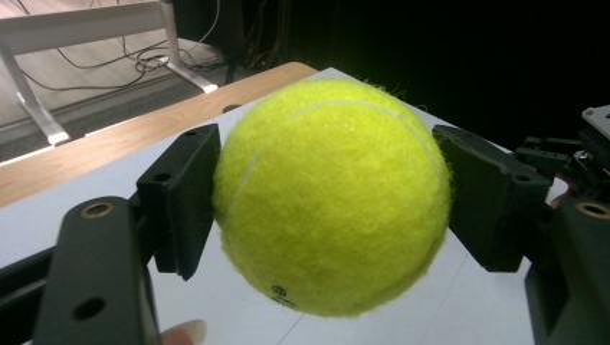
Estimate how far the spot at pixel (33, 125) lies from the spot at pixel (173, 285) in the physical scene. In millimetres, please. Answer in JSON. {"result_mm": 1636}
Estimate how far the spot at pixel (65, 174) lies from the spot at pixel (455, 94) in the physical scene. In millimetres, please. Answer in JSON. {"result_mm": 1153}
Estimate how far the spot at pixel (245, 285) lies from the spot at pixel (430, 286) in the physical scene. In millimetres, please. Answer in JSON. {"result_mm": 185}
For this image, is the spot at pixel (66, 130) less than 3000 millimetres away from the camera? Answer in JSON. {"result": true}
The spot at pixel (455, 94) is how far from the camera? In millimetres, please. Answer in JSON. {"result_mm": 1121}
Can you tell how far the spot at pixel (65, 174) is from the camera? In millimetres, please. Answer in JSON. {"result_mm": 394}
